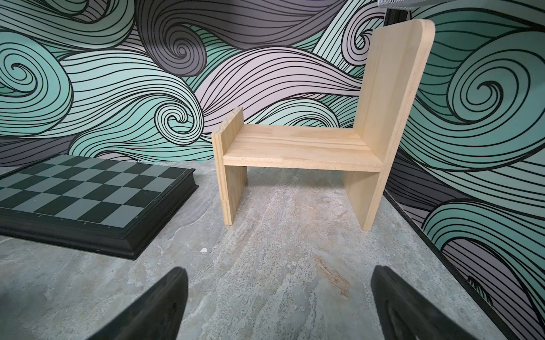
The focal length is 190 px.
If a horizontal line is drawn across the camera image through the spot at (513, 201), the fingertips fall below it.
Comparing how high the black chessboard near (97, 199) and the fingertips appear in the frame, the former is higher.
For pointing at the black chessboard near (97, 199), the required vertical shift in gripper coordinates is down.
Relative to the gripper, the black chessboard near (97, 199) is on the left.
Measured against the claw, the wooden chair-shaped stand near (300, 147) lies right.
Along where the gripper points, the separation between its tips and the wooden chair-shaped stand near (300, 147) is 20.3 cm.
